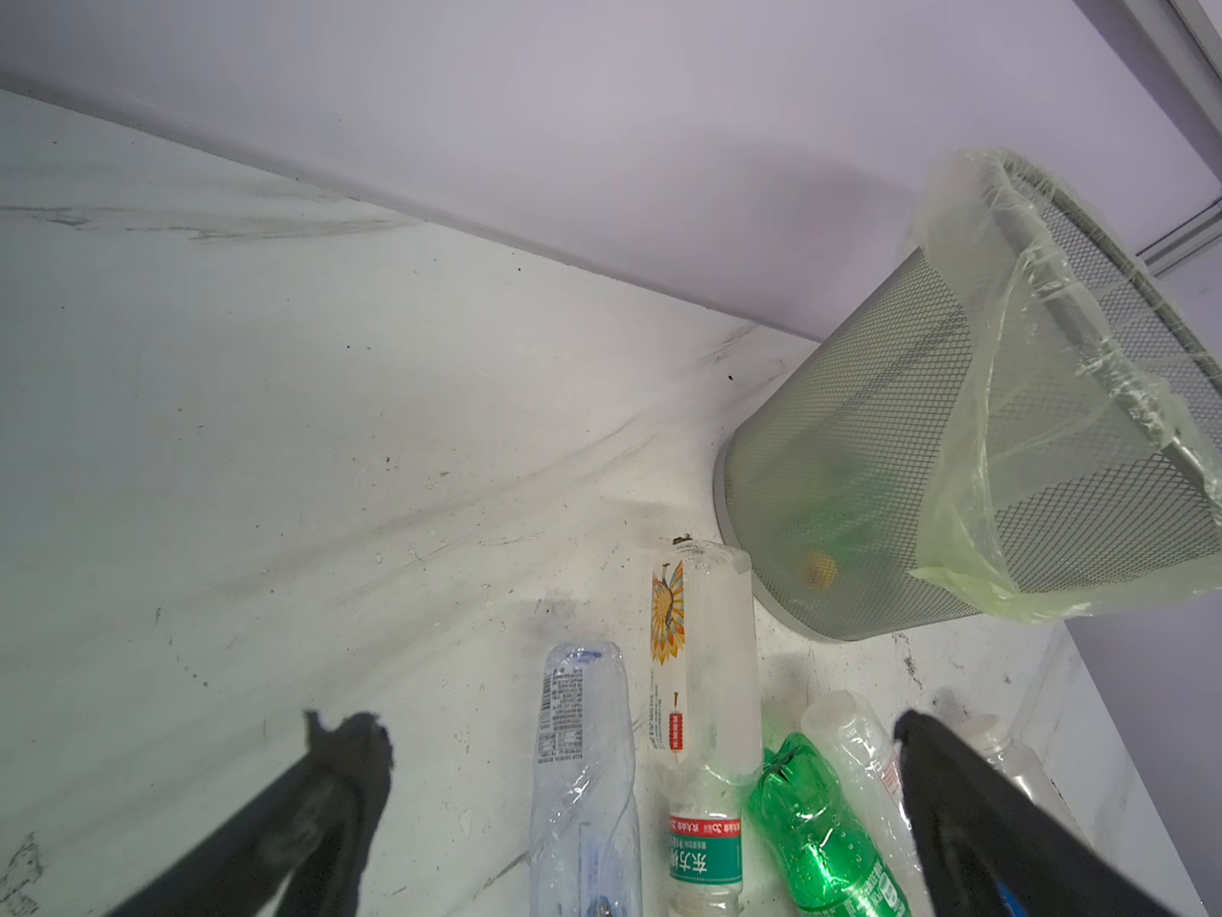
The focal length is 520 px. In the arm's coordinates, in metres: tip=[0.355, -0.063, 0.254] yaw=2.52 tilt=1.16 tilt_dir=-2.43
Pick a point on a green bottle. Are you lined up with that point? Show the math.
Green bottle: at (841, 883)
Where the gripper would land if lowered vertically: (429, 810)
Gap right in the picture ~ 0.233 m
Gap up in the picture ~ -0.031 m
Picture right, in the arm's axes = (cos(yaw), sin(yaw)) = (cos(2.52), sin(2.52)) = (-0.813, 0.582)
Picture up, in the arm's axes = (-sin(yaw), cos(yaw)) = (-0.582, -0.813)
Move = gap right * picture right + gap up * picture up = 0.233 * (-0.813, 0.582) + (-0.031) * (-0.582, -0.813) = (-0.171, 0.161) m
Goal = tip + move = (0.355, -0.063) + (-0.171, 0.161) = (0.184, 0.098) m
Distance to move = sqrt((-0.171)**2 + 0.161**2) = 0.235 m
Lined up (within 0.02 m)? 0.235 >= 0.02, so no
